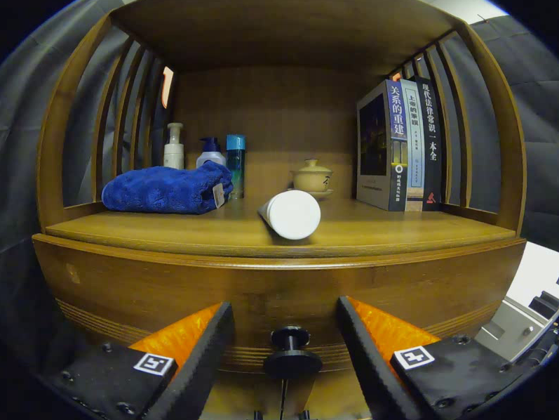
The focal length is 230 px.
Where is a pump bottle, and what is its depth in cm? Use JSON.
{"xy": [174, 147], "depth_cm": 44.9}
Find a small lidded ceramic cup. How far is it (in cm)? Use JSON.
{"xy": [312, 178], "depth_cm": 42.7}
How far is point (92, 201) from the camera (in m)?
0.258
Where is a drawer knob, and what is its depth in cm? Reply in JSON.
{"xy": [290, 352], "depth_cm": 10.6}
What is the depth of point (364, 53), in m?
0.372
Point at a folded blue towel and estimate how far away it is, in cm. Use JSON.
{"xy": [167, 191], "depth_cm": 26.4}
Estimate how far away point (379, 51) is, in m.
0.352
